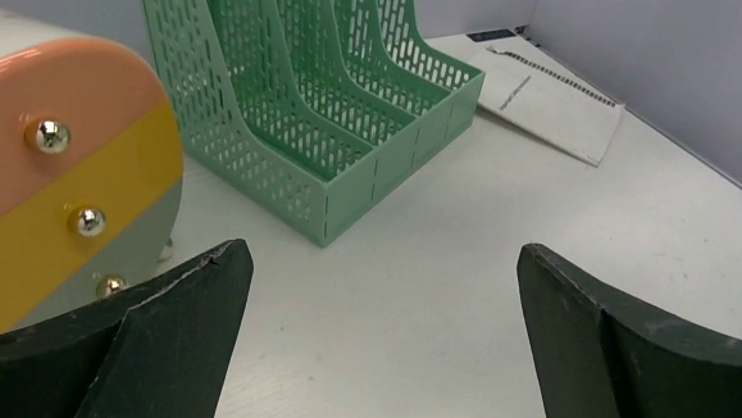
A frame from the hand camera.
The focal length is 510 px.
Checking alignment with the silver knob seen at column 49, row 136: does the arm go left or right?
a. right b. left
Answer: b. left
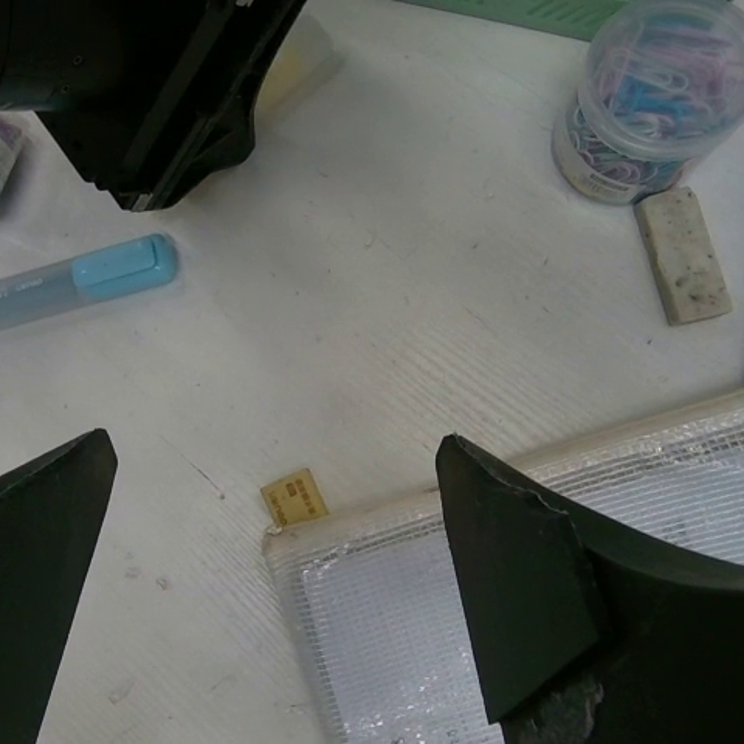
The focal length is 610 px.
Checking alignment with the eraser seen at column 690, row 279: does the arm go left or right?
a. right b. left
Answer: a. right
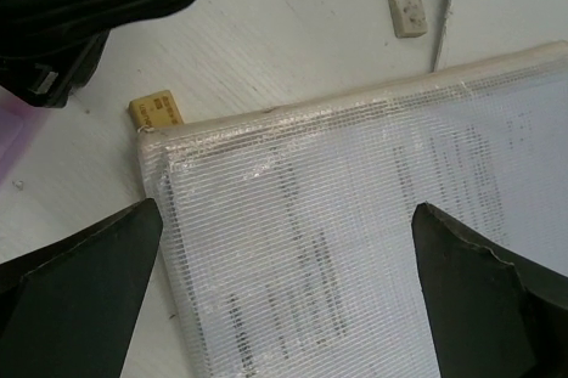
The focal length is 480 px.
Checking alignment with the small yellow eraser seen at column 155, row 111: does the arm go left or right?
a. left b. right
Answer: a. left
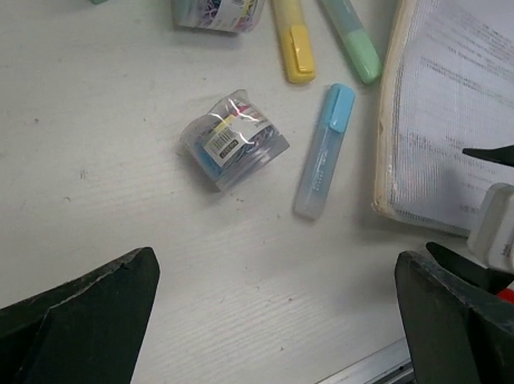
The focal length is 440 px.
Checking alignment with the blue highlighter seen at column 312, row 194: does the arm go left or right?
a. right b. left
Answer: a. right
